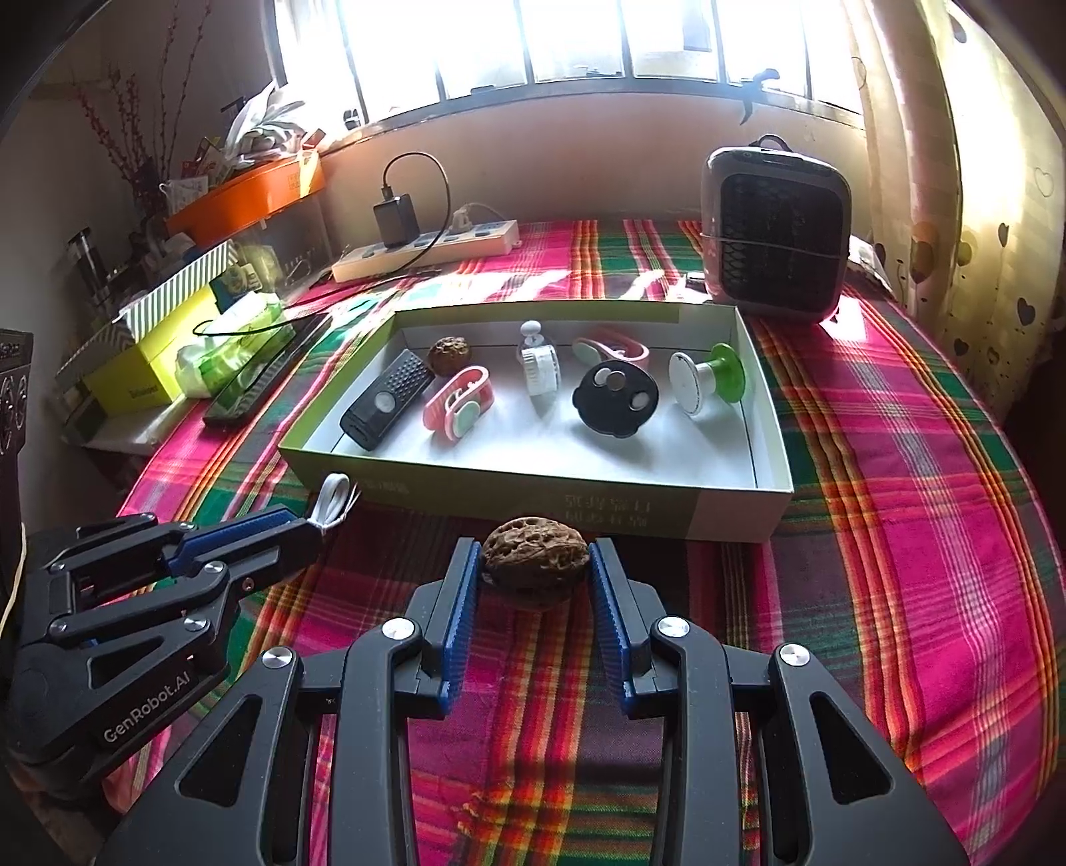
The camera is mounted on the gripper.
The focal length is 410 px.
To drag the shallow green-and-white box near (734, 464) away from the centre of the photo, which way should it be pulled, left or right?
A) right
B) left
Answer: A
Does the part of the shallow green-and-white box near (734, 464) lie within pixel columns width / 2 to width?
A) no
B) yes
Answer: B
